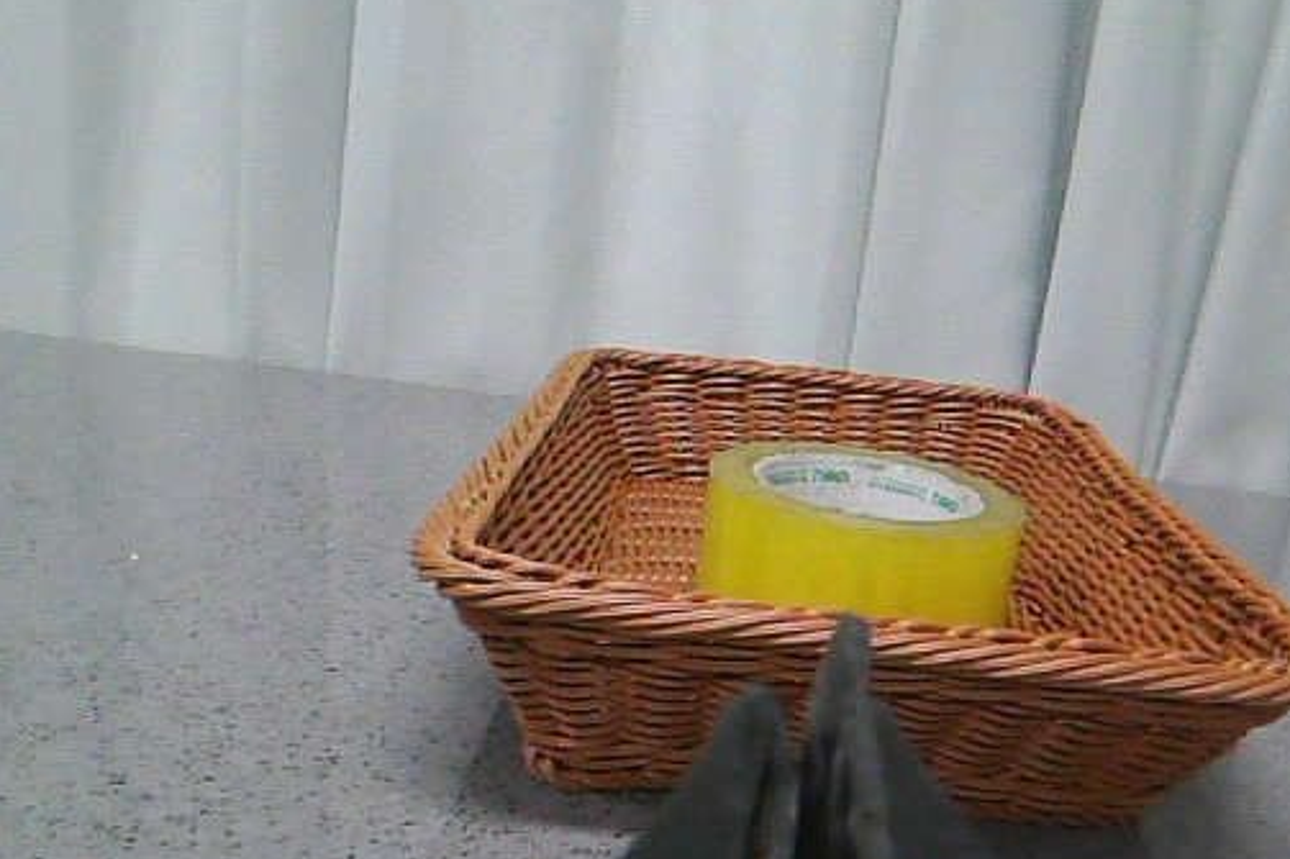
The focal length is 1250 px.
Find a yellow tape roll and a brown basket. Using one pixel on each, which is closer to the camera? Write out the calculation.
Yellow tape roll: at (886, 534), depth ≈ 38.7 cm
Brown basket: at (1001, 719), depth ≈ 31.6 cm
Comparison: 31.6 < 38.7
Answer: brown basket
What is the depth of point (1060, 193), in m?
0.77
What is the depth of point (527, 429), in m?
0.45
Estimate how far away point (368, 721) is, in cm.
36.1
